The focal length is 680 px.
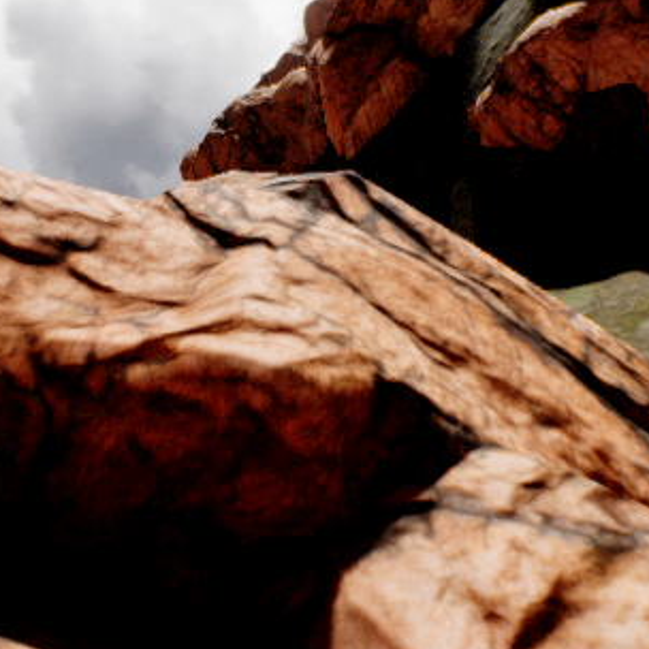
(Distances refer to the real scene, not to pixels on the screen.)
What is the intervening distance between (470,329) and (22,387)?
6194mm

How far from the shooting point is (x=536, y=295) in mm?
13444

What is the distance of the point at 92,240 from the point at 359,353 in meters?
3.67

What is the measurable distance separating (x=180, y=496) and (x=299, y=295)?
268 cm

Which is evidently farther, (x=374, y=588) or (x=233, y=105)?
(x=233, y=105)

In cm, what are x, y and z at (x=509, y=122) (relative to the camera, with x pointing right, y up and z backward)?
(680, 774, -2680)

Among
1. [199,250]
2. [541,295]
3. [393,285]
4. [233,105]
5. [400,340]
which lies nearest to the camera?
[400,340]

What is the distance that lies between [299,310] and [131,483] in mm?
2567

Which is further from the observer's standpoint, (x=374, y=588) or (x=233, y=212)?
(x=233, y=212)

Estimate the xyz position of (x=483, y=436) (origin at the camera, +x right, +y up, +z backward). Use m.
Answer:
(1.61, -1.16, -7.66)

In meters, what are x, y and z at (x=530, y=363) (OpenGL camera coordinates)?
(2.87, -0.53, -10.47)

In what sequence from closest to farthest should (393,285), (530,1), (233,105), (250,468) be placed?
(250,468) < (393,285) < (530,1) < (233,105)

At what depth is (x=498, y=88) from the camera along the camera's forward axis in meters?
27.1

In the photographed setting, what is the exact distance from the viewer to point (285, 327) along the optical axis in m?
7.16

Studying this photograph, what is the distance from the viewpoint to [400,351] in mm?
8056

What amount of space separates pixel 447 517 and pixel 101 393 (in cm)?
335

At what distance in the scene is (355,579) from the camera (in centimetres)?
587

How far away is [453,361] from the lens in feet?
30.0

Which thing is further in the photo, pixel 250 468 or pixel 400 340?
pixel 400 340

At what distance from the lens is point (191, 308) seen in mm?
7585

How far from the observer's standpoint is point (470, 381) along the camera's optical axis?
900cm

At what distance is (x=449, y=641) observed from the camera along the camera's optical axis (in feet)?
17.5

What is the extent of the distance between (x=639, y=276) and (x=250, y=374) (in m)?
15.9
